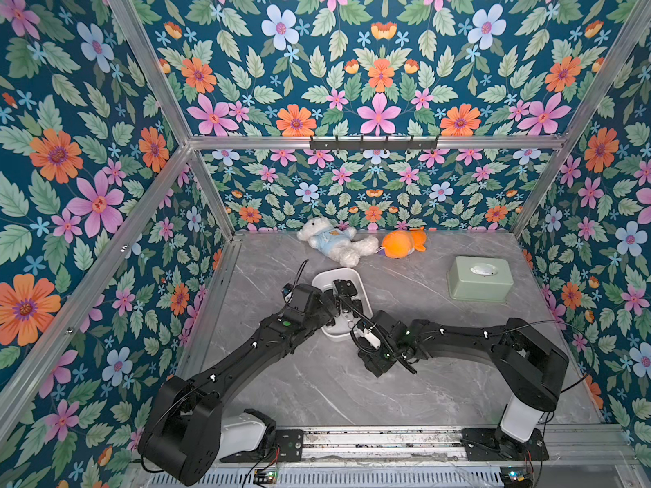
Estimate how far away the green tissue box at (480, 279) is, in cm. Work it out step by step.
Endpoints: (478, 302), (481, 256)
Actual size ≈ 15.5 cm
Size in pixels = √((481 - 478)² + (302 - 256)²) = 46 px
Focal length ≈ 300 px
Depth = focal length × actual size / size in pixels = 300 × 15.5 / 46 = 101.1 cm
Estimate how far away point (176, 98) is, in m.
0.860
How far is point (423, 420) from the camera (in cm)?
79.7
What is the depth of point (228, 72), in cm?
80.1
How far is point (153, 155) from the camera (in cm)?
82.6
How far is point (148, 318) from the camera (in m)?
0.812
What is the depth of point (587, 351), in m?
0.898
